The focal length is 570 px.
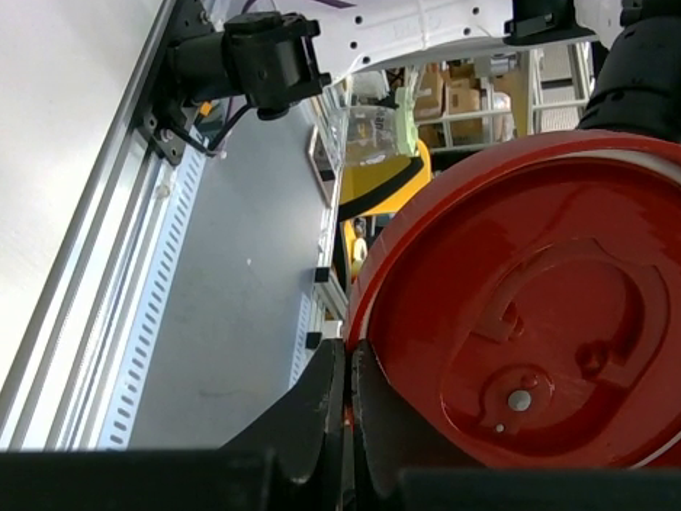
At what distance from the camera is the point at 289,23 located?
508mm

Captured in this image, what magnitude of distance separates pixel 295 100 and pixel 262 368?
1.190 feet

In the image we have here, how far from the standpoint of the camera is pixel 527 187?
135 mm

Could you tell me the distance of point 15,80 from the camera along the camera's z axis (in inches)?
15.15

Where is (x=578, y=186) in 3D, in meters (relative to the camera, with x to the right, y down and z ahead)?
(0.057, -0.016, 0.135)

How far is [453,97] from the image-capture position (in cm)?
468.1

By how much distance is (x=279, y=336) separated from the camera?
81.4 centimetres

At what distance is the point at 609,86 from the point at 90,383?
1.325ft

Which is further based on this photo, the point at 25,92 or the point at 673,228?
the point at 25,92

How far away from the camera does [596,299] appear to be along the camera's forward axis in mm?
149

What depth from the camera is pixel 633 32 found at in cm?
30.3

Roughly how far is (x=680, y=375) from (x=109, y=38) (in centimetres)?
49.2

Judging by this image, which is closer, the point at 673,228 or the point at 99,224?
the point at 673,228

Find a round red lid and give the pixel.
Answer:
[581, 309]

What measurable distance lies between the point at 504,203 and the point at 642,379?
67 mm

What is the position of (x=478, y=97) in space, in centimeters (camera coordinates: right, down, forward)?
(111.1, -126.5, 462.1)

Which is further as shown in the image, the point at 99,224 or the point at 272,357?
the point at 272,357

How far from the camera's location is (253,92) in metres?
0.538
